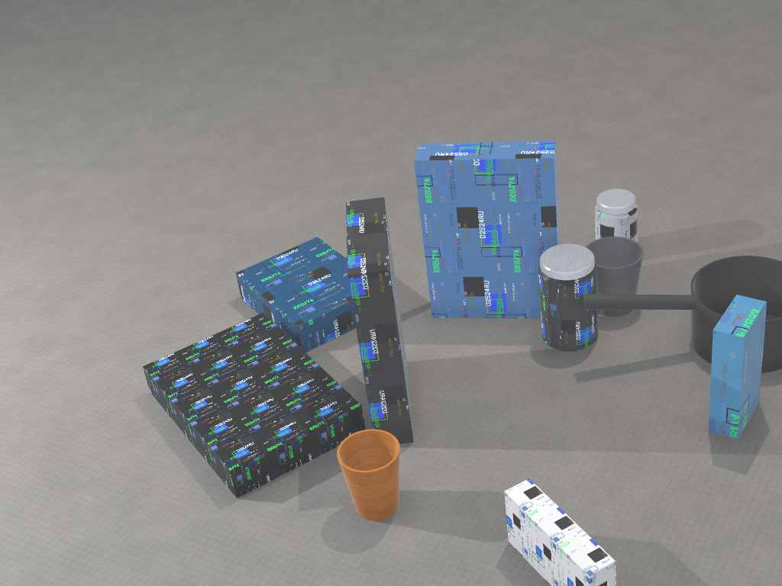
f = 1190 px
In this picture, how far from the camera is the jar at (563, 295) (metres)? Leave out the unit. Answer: 1.76
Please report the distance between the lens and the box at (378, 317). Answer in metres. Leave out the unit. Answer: 1.57
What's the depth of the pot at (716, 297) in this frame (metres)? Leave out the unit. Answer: 1.84
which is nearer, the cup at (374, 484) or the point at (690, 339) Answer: cup at (374, 484)
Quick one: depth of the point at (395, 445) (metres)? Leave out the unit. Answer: 1.55
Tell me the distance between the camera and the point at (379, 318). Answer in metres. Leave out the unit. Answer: 1.57
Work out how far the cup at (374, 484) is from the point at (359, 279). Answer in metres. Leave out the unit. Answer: 0.26
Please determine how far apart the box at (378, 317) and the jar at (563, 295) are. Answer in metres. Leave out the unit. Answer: 0.33
